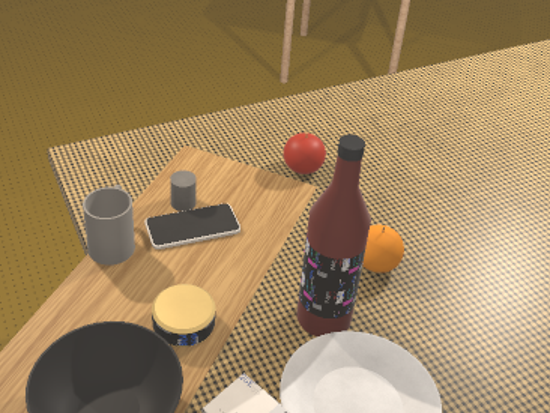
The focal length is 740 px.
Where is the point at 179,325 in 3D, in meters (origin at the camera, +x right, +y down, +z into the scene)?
(-0.125, 0.154, 0.968)

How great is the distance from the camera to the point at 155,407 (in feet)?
2.958

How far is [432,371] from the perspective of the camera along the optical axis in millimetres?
990

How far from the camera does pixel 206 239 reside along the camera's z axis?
1.137 meters

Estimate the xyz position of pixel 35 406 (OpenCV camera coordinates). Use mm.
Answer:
(-275, 228, 854)

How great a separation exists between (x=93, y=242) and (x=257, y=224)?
261mm

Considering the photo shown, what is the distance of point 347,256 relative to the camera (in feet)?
3.006

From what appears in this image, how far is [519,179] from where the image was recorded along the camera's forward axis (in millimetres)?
1310

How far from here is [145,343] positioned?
934 millimetres

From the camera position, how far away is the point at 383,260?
1074 millimetres

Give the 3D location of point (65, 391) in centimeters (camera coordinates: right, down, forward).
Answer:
(-25.6, 22.4, 90.7)

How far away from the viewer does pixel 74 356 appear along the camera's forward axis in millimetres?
923

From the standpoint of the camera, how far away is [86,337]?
3.045 ft
